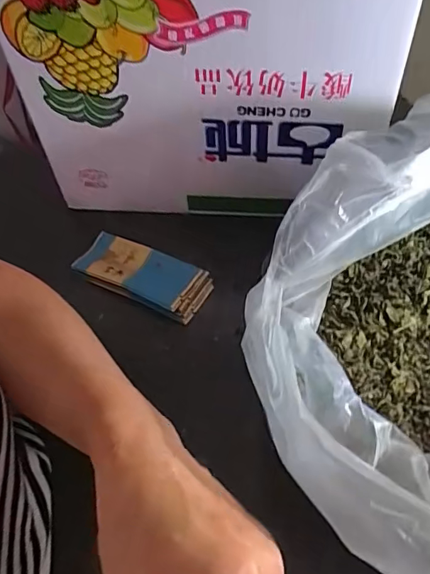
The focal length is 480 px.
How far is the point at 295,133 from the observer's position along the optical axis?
47.8 cm

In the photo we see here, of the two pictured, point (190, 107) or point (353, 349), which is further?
point (190, 107)

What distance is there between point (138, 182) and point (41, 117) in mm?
111

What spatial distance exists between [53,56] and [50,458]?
34.1cm

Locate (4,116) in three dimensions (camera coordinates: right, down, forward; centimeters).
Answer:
(-51.3, -41.6, 125.7)

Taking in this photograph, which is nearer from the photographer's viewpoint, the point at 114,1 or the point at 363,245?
the point at 363,245

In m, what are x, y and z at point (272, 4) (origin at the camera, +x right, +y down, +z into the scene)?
(0.049, -0.234, 0.415)

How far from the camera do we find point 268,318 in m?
0.31

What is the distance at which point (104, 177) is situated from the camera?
1.786ft

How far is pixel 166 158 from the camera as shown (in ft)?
1.70

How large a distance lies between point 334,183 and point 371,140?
0.06m

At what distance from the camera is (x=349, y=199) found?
0.35 metres

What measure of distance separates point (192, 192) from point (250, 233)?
0.09 meters

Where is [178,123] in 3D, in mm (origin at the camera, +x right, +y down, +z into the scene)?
(-34, -160, 488)

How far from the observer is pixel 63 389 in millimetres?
287

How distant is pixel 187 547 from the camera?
0.633 feet

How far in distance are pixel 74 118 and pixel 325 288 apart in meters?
0.31

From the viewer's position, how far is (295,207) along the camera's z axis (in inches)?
14.34

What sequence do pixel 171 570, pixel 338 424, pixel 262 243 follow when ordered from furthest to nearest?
pixel 262 243 > pixel 338 424 > pixel 171 570

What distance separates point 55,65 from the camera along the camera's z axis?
454mm

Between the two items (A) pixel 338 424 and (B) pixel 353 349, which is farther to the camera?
(B) pixel 353 349

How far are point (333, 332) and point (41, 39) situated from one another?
349mm

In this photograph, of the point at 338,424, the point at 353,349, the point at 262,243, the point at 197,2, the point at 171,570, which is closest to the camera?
the point at 171,570
